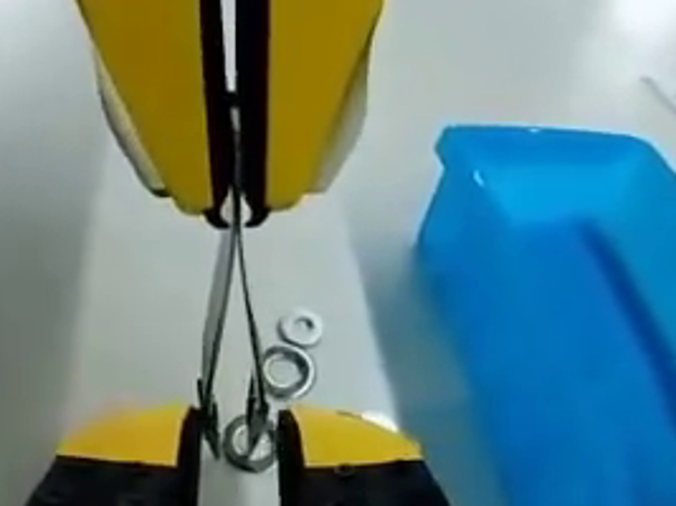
How far does the camera sit from the washers @ (292, 355)?

17.6 cm

I'm trying to figure out if point (74, 302) or point (545, 411) is closer to the camera. Which?

point (545, 411)

Point (573, 335) is how far from the camera?

20.5 cm

What's the depth of point (487, 494) in this frame?

15.7 cm

The washers @ (292, 355) and point (581, 355): distance?

11.6 cm

Checking: how far is point (581, 355) from my camera right now?

19.9 cm

At what distance from the camera does point (477, 398) appear?

17.6 cm

I'd like to know the distance between point (100, 337) and point (545, 411).

13.9 cm

